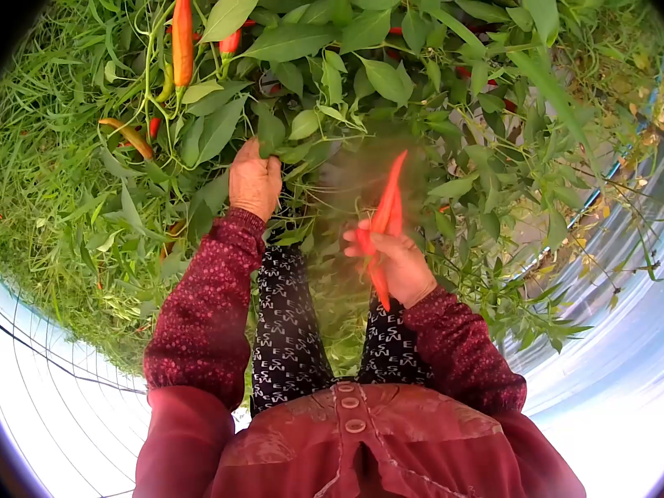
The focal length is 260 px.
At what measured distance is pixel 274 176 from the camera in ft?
1.033

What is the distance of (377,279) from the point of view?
362mm

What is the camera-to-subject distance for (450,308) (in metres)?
0.309

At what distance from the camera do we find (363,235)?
34.4 centimetres

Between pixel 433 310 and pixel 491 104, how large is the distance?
30.1cm

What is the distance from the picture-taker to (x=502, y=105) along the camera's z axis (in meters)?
0.266

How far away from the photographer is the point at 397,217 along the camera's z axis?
324 mm

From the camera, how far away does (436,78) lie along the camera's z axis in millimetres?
258

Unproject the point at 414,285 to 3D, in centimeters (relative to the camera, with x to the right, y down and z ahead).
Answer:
(10.7, 4.8, 31.9)

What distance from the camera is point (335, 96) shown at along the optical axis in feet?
0.779

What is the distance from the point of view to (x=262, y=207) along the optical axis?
0.307 m

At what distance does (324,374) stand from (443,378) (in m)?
0.244

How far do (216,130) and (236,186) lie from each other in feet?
0.275

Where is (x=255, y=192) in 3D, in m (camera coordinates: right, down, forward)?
(-0.093, -0.068, 0.294)

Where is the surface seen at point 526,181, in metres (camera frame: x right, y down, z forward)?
(0.313, -0.111, 0.312)
